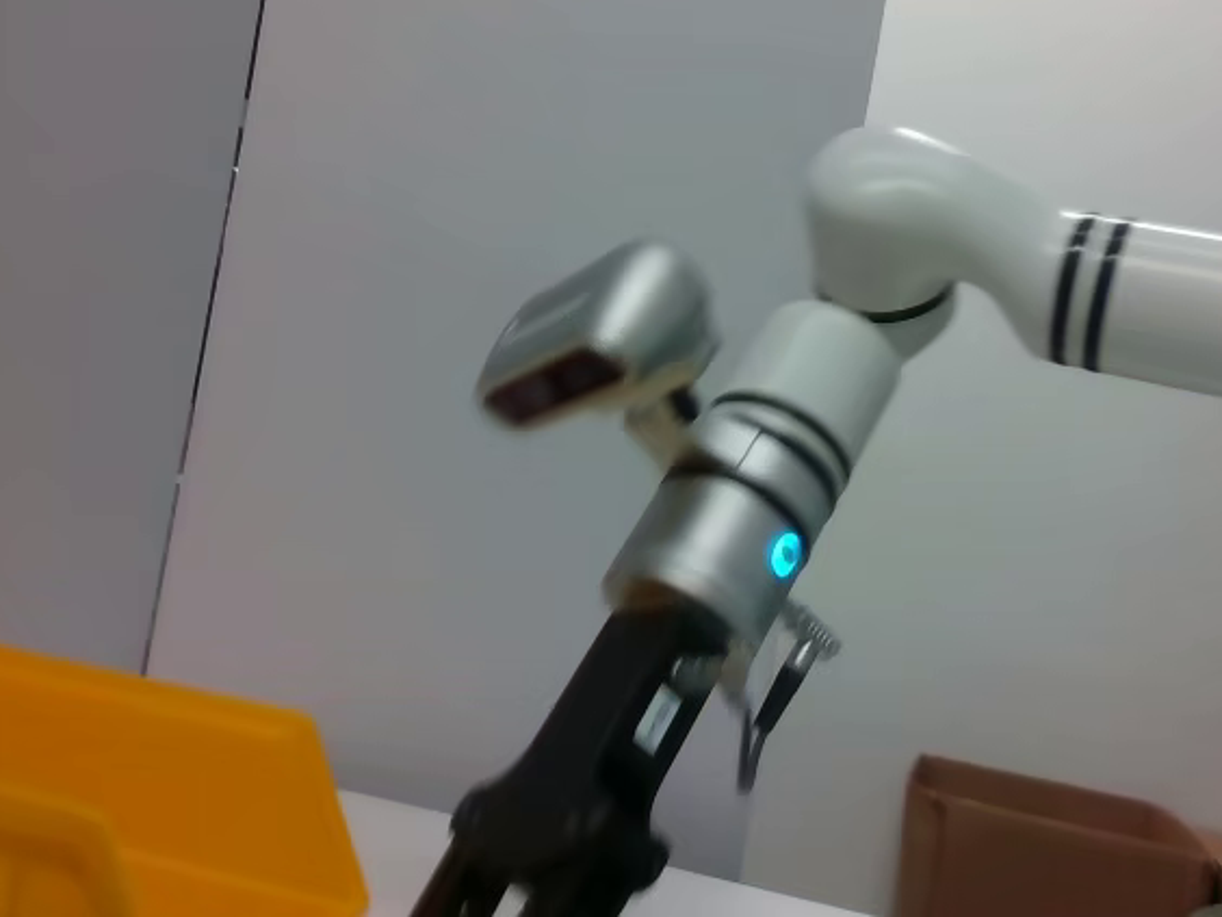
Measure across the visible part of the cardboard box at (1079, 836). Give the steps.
Physical span ≈ 53.1 cm
Endpoints: (902, 836), (1197, 836)
Span in pixels = 1197 - 902 = 295 px
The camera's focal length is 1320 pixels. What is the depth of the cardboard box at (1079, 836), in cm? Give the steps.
Depth = focal length · physical span / span in pixels = 1320 · 53.1 / 295 = 237.6 cm
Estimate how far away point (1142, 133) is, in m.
2.135
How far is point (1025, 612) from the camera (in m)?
2.496
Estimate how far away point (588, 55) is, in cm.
87.9
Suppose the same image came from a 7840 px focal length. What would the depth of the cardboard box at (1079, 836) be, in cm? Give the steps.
Depth = focal length · physical span / span in pixels = 7840 · 53.1 / 295 = 1411.2 cm
